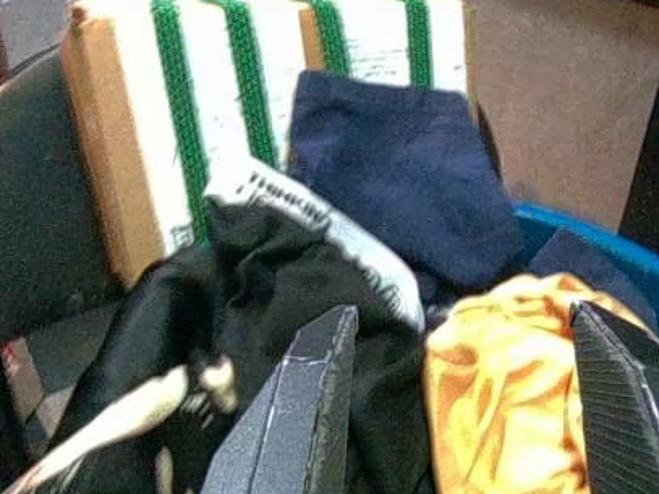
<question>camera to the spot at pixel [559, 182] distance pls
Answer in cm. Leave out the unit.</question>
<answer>59.2</answer>
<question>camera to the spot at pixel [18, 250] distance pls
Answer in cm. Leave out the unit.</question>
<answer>43.6</answer>
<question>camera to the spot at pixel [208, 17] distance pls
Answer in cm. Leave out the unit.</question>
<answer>36.2</answer>
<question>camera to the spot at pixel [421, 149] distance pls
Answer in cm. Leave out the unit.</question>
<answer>37.9</answer>
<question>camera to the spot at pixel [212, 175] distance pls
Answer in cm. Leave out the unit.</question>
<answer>36.8</answer>
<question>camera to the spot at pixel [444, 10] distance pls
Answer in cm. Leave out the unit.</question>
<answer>40.9</answer>
